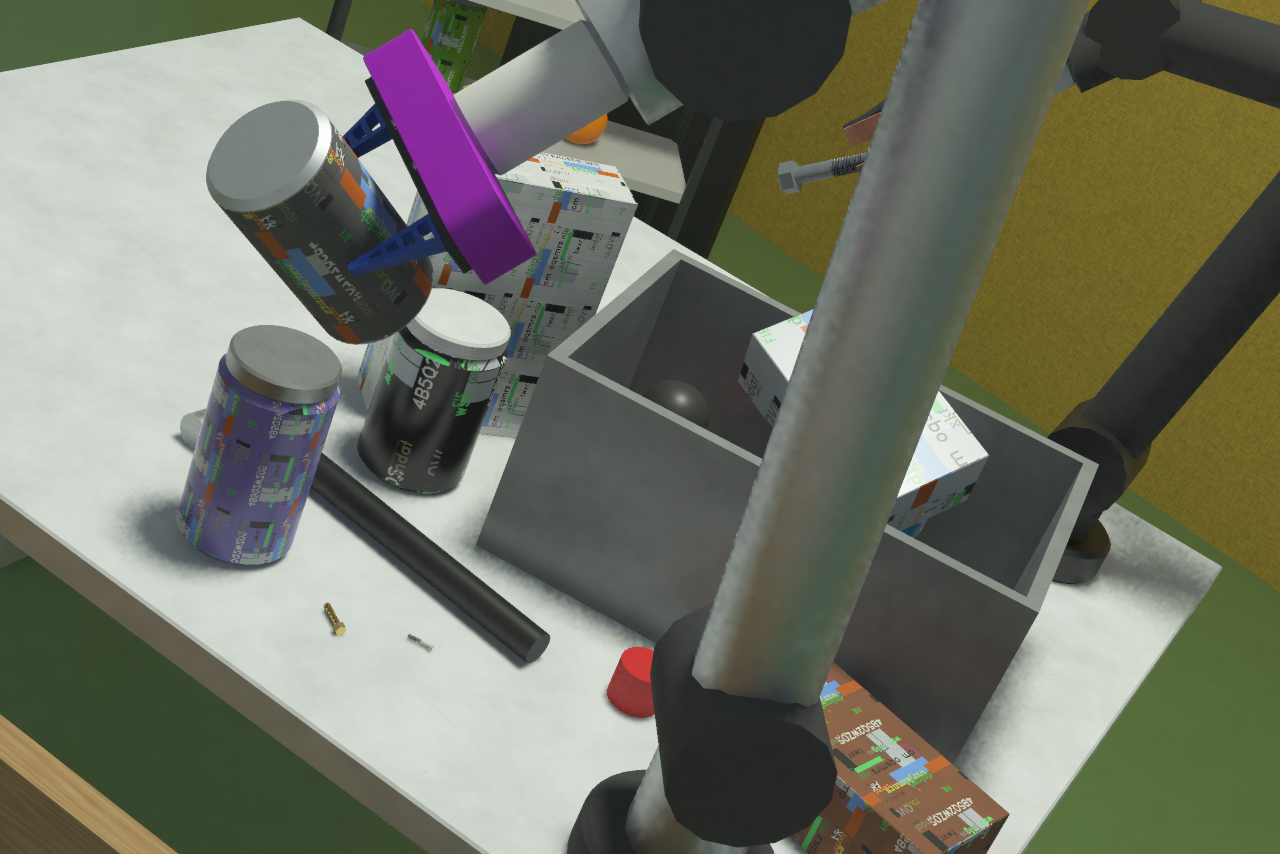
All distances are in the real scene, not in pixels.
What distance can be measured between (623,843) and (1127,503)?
3.01m

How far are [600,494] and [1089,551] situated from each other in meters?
0.52

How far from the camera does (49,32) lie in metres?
4.13

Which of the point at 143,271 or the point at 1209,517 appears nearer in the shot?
the point at 143,271

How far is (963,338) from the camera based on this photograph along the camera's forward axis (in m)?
4.26

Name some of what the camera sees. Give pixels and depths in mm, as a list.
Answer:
- can (316, 219): 921 mm
- bolt (815, 171): 1725 mm

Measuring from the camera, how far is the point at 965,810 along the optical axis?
1.28 m

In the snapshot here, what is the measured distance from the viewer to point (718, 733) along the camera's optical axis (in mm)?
1095

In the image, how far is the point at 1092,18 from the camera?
5.376 ft

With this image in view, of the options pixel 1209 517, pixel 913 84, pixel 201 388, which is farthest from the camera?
pixel 1209 517

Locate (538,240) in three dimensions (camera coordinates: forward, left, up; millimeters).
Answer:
(1499, 77, 142)

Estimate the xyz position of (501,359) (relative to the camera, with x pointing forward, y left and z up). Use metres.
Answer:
(1.455, 0.103, 0.050)

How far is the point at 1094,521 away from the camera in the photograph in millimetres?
1716

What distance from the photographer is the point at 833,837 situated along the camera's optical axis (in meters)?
1.28

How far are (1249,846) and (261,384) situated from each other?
234.3 centimetres

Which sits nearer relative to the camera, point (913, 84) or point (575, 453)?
point (913, 84)

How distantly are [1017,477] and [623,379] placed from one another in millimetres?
327

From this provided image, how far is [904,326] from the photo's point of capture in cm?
98.3
